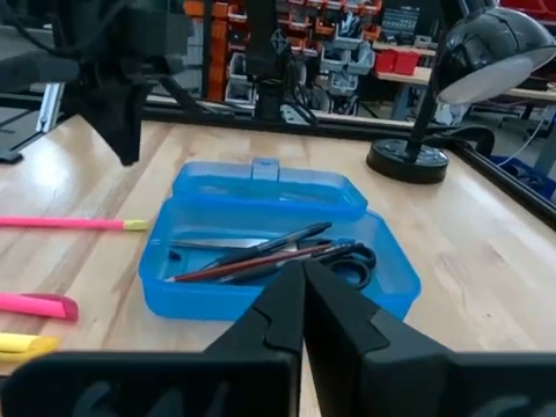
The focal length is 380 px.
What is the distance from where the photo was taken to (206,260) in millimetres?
343

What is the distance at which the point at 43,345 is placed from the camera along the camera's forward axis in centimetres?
23.2

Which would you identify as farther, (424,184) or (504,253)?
(424,184)

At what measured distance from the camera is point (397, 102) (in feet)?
8.461

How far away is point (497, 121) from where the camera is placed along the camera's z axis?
3.670 meters

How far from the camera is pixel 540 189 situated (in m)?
2.542

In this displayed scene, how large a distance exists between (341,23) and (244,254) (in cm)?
203.7

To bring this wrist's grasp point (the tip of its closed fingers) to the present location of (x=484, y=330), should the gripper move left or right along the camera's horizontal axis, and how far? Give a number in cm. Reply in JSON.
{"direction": "right", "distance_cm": 16.2}

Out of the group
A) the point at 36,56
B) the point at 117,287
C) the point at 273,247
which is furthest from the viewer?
the point at 273,247

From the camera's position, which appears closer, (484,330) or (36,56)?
(36,56)

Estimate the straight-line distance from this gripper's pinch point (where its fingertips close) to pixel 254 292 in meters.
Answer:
0.165

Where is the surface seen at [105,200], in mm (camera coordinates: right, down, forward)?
(-193, -8, 412)

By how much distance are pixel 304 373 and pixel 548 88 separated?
2.921 metres

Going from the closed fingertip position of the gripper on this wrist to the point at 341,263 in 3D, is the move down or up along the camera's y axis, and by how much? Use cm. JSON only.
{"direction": "down", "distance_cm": 3.1}

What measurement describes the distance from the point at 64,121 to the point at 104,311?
1.570 ft

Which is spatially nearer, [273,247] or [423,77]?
[273,247]

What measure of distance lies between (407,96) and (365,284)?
250.0 centimetres

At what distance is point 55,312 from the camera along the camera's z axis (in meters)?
0.255

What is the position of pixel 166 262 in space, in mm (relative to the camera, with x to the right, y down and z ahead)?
(-99, 48, 327)

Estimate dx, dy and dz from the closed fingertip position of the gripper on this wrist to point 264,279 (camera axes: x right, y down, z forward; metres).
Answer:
(-0.018, 0.043, 0.218)

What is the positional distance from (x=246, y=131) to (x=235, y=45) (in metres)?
1.844

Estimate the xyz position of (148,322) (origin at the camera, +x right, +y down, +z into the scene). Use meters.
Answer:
(-0.094, 0.083, 0.269)

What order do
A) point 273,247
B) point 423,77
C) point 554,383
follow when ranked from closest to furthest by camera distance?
point 554,383
point 273,247
point 423,77

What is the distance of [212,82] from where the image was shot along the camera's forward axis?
2.447 metres

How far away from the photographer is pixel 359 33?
6.756 feet

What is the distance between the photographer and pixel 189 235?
37.0 cm

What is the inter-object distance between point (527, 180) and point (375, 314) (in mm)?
2999
